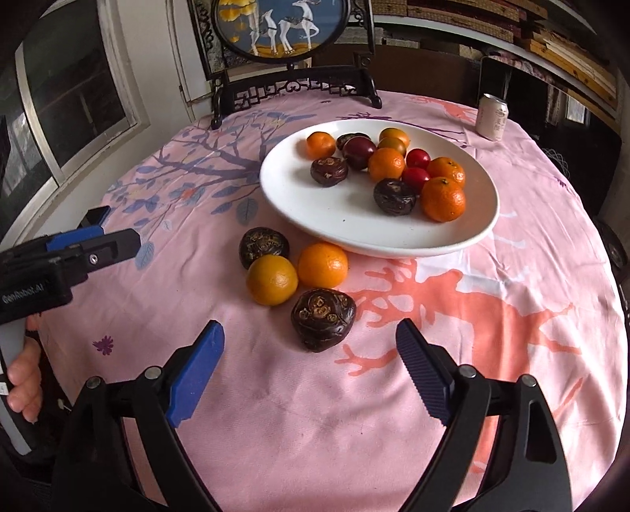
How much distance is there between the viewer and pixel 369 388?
13.4cm

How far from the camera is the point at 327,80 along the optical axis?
46.5 centimetres

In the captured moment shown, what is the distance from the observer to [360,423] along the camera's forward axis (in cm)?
11.9

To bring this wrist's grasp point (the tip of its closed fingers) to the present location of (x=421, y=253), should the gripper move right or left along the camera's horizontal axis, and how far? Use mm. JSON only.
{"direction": "right", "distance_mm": 72}

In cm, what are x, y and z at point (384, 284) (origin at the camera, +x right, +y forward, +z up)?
(5.6, 18.0, -2.1)

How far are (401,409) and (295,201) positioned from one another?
0.199 m

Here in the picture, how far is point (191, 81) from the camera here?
1.046 meters

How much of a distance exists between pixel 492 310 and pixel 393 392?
0.103 metres

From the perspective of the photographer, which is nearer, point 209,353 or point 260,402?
point 209,353

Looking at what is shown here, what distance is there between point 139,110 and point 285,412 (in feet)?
5.017

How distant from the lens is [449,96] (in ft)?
2.674

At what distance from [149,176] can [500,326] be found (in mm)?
548

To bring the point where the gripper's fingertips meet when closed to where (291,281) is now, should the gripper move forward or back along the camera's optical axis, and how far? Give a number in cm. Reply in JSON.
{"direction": "forward", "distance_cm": 3.6}

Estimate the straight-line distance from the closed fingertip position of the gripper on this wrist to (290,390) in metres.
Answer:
0.051

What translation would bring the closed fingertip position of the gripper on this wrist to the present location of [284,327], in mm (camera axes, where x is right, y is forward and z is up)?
(-20, 36, -13)

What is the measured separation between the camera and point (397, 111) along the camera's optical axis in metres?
0.431

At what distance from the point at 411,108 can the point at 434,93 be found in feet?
2.229

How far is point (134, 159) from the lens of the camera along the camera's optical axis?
37.79 inches

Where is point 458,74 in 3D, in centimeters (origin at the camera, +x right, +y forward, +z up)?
(66.6, 71.1, 83.3)

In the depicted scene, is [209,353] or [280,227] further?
[280,227]

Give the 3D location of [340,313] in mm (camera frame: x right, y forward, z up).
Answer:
(18, 150, -35)

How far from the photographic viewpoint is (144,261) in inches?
8.73

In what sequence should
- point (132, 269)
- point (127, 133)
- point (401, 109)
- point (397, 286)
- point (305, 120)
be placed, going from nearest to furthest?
point (397, 286) → point (132, 269) → point (305, 120) → point (401, 109) → point (127, 133)

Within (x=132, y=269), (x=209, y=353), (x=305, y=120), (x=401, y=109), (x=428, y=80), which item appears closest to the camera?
(x=209, y=353)

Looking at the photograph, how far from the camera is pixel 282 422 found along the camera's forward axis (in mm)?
123

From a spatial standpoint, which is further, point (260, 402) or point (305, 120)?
point (305, 120)

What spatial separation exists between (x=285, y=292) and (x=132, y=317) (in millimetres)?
156
